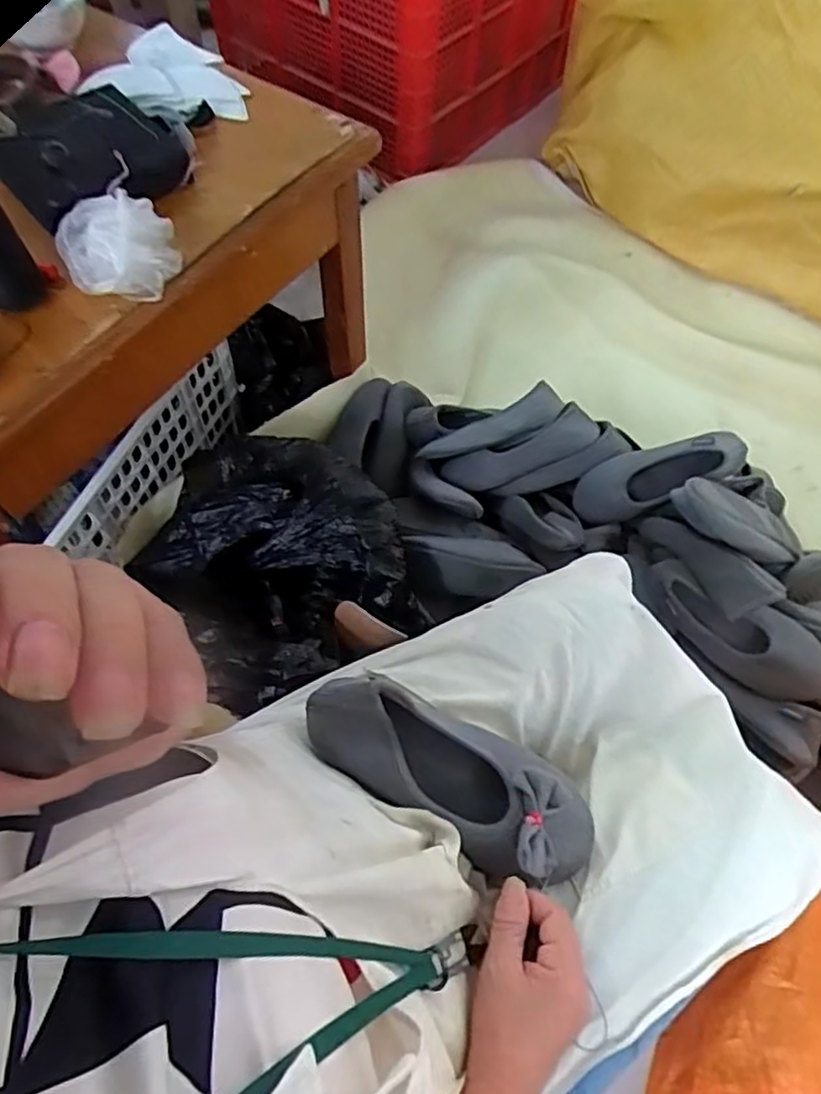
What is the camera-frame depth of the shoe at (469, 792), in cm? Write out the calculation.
Opposite edges: (326, 682), (584, 869)
Physical size parallel to the image plane ≈ 24.4 cm
Size in the image = √((584 - 326)² + (869 - 682)²) = 319 px
Focal length ≈ 670 px
Depth = focal length · physical size / size in the image = 670 · 24.4 / 319 = 51.2 cm
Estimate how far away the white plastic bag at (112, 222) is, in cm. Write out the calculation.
Opposite edges: (152, 203), (80, 290)
Physical size parallel to the image plane ≈ 10.3 cm
Size in the image = √((152 - 80)² + (290 - 203)²) = 113 px
Depth = focal length · physical size / size in the image = 670 · 10.3 / 113 = 61.1 cm
